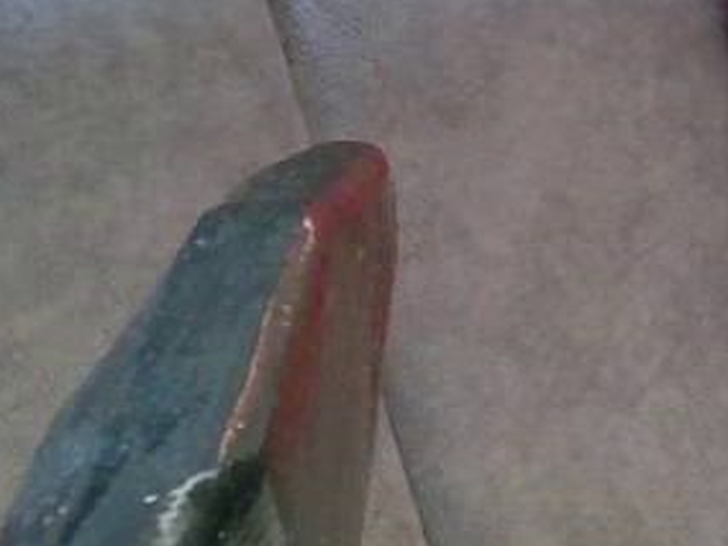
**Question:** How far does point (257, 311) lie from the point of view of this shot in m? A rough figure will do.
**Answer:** 0.07 m.

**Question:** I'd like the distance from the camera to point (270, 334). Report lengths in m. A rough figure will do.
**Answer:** 0.07 m.

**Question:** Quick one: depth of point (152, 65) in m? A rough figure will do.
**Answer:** 0.42 m.

